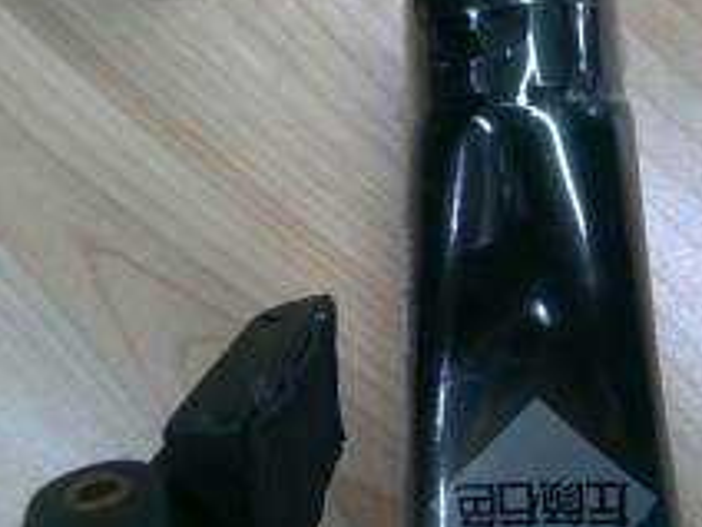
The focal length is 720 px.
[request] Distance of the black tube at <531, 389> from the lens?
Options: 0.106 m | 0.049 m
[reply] 0.106 m
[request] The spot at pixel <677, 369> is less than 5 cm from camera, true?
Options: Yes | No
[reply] No
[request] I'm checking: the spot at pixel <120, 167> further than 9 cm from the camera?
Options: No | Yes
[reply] Yes
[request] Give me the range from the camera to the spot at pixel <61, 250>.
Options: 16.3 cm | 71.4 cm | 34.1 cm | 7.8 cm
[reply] 16.3 cm
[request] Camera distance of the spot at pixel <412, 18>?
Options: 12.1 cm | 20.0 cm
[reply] 12.1 cm
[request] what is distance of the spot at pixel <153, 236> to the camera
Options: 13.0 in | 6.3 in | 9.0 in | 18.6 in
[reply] 6.3 in
